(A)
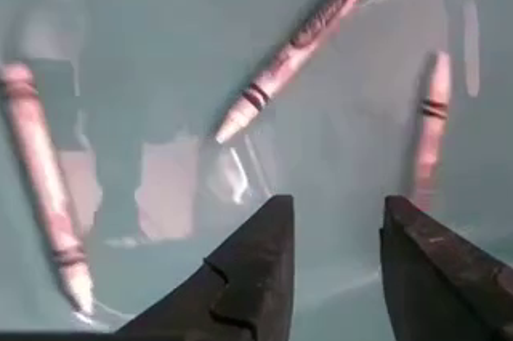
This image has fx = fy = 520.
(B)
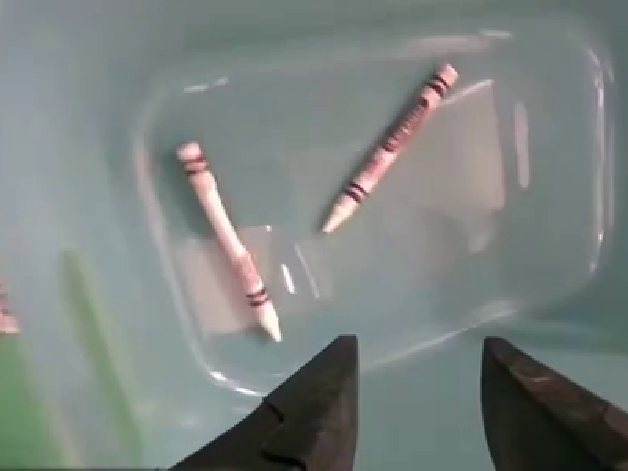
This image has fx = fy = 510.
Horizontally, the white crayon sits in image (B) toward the left.
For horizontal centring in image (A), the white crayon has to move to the left.
